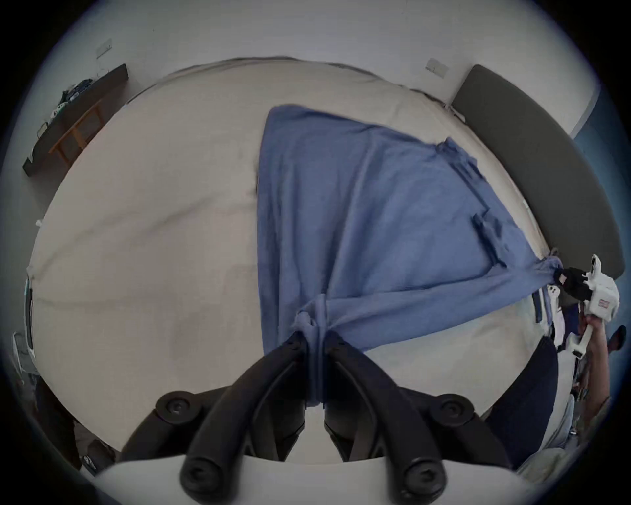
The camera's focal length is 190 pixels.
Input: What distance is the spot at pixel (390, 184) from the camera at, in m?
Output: about 0.268 m
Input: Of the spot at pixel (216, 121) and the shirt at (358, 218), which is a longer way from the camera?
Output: the spot at pixel (216, 121)
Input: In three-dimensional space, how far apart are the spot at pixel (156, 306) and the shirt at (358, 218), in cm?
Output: about 24.9 cm
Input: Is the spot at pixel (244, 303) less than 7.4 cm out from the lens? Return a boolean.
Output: false
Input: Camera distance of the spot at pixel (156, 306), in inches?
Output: about 5.6 in
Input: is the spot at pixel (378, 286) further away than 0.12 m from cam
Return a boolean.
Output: true
